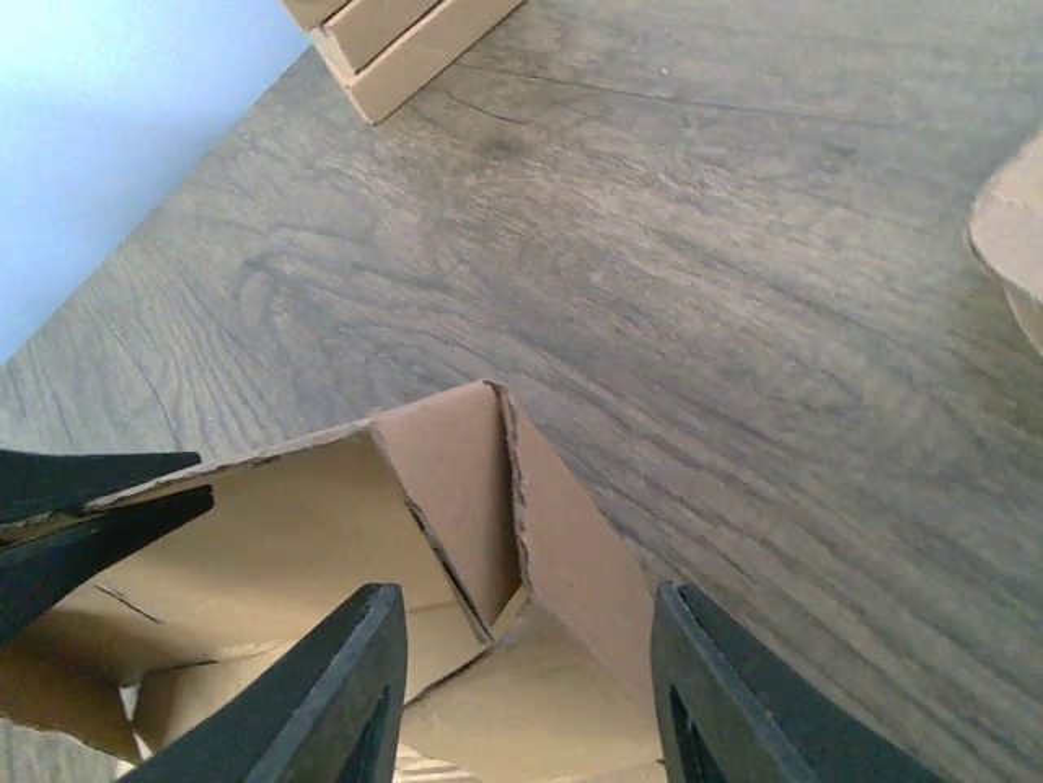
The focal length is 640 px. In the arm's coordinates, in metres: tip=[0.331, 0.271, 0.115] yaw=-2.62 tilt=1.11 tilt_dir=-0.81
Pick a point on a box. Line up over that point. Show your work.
Box: at (440, 496)
Going straight down, the gripper lands at: (588, 656)
Gap right in the picture: about -0.014 m
Gap up in the picture: about 0.020 m
Picture right, in the arm's axes = (cos(yaw), sin(yaw)) = (cos(-2.62), sin(-2.62)) = (-0.867, -0.498)
Picture up, in the arm's axes = (-sin(yaw), cos(yaw)) = (0.498, -0.867)
Move = gap right * picture right + gap up * picture up = -0.014 * (-0.867, -0.498) + 0.020 * (0.498, -0.867) = (0.022, -0.010) m
Goal = tip + move = (0.331, 0.271) + (0.022, -0.010) = (0.353, 0.261) m
Distance to move = sqrt(0.022^2 + (-0.010)^2) = 0.024 m
Lined up before moving (within 0.02 m)? 0.024 >= 0.02, so no
